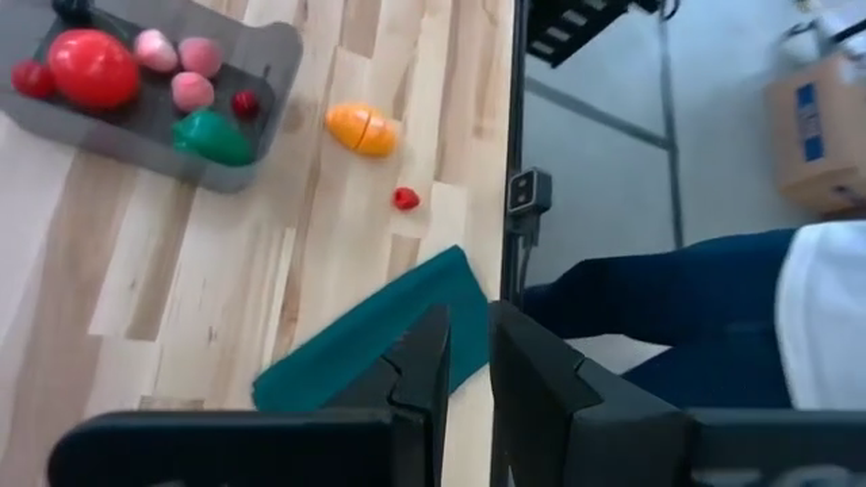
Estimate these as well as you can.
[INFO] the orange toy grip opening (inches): 1.8
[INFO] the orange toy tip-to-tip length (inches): 2.8
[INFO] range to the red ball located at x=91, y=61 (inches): 12.6
